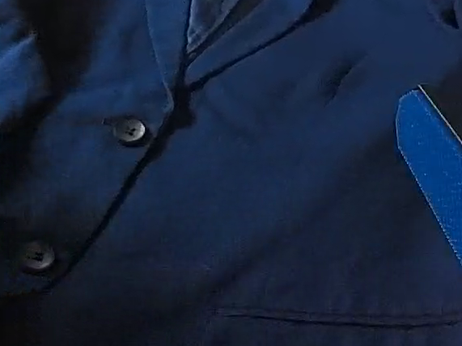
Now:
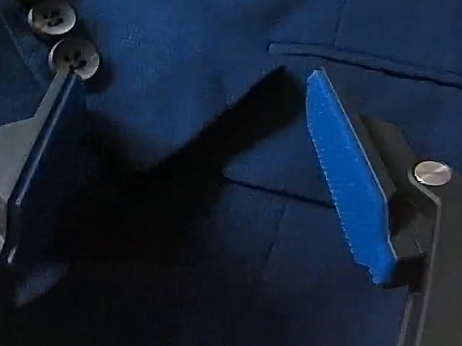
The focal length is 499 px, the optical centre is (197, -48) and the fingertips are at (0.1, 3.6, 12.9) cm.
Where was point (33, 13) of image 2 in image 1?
[41, 303]
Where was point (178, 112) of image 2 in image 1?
out of view
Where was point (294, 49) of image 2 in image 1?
[235, 312]
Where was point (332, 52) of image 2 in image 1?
[262, 312]
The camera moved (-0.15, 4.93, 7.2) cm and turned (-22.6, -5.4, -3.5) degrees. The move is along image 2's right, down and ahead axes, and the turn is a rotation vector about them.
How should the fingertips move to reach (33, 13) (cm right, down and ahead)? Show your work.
In image 1: (41, 303)
Lens distortion: too large to triangulate
Estimated depth ≈ 13.7 cm
Right of the camera ≈ -4.7 cm
Down from the camera ≈ 1.7 cm
From the fingertips = (right, down, depth) − fingertips = (-4.7, 1.7, 13.7) − (0.1, 3.6, 12.9) = (-4.8, -1.9, 0.8) cm
Would the fingertips close on that exact spot? maybe
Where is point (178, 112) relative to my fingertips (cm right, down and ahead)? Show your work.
In image 1: out of view, so can't triangulate
Estimated depth ≈ 12.3 cm
Right of the camera ≈ -0.5 cm
Down from the camera ≈ 4.1 cm
From the fingertips = (right, down, depth) − fingertips = (-0.5, 4.1, 12.3) − (0.1, 3.6, 12.9) = (-0.6, 0.5, -0.6) cm
Would the fingertips close on that exact spot? yes
